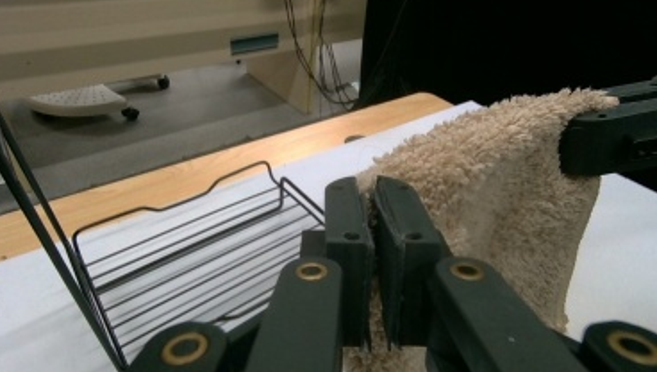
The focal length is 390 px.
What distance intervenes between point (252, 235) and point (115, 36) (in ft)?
3.80

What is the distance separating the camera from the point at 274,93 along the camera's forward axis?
6.695ft

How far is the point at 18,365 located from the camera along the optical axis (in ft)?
0.92

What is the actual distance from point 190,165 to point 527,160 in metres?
0.45

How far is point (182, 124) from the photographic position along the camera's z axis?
1.73 metres

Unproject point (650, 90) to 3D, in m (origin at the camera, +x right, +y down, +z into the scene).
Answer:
(0.129, -0.038, 0.155)

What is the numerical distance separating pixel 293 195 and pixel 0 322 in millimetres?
281

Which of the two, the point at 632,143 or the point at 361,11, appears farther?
the point at 361,11

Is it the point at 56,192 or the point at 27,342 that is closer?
the point at 27,342

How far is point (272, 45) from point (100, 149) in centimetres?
80.4

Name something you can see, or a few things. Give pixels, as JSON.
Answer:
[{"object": "wire rack", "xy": [190, 262]}]

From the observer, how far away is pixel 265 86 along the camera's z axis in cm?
209.0

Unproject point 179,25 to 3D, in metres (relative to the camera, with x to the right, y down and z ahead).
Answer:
(-0.519, -0.556, 1.343)

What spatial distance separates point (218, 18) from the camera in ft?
4.64

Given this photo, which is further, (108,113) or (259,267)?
(108,113)

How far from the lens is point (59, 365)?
0.28 metres

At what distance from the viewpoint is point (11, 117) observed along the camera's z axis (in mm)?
1638

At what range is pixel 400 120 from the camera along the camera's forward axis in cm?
65.7
